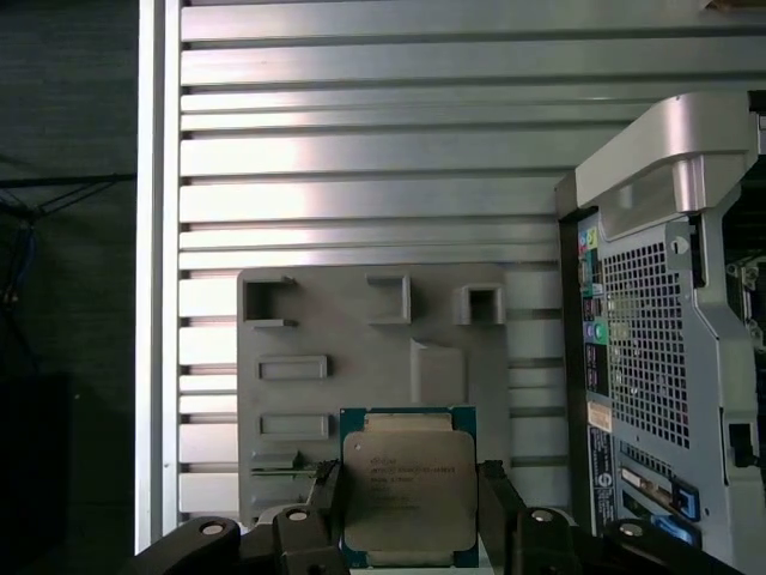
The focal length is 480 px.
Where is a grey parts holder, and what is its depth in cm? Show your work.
Location: (360, 336)
Edge pixels: (238, 395), (506, 389)
Size in pixels = sqrt((506 - 238)^2 + (395 - 389)^2) = 268 px
Real size ≈ 21.6 cm
Distance from the camera = focal length * real size / size in pixels = 480 * 21.6 / 268 = 38.7 cm
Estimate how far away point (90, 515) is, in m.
1.19
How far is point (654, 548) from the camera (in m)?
0.10
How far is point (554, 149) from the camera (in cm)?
39.7
